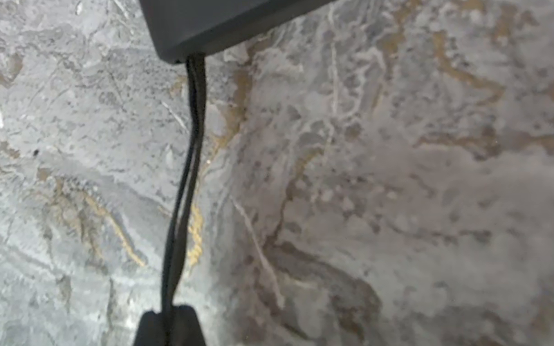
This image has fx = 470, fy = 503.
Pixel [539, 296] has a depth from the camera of 10 cm.
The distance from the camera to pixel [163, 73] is 12 cm.
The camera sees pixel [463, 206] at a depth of 10 cm.
